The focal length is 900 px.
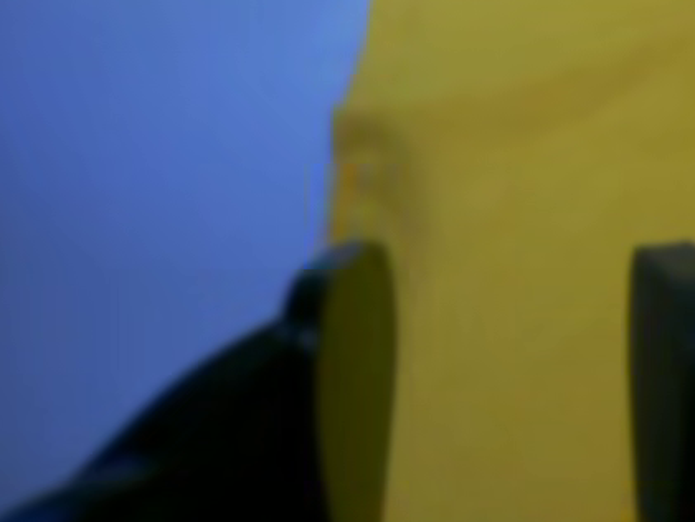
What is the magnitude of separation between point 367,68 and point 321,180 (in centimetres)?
4.9

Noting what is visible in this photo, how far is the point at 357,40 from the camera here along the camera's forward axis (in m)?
0.353

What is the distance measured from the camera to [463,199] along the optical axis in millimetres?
270

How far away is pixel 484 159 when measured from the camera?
0.897 feet

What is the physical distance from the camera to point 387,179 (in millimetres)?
296

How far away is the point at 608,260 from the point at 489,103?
8.1 centimetres

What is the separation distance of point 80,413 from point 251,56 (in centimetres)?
16.0

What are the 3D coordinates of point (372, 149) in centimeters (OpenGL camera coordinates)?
(1.0, 3.6, -30.8)

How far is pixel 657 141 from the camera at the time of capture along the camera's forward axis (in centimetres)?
23.7

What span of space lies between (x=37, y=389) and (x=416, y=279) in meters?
0.169

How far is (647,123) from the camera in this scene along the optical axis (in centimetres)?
24.1

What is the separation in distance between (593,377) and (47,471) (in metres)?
0.202

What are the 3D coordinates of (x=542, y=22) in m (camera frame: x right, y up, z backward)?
(0.064, 0.077, -0.293)

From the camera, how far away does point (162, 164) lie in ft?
1.293

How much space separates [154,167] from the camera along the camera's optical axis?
1.300 ft

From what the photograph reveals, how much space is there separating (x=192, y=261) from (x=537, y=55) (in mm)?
144

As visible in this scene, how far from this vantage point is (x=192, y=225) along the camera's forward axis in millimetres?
356

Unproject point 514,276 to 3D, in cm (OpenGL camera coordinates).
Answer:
(4.6, -0.4, -24.2)
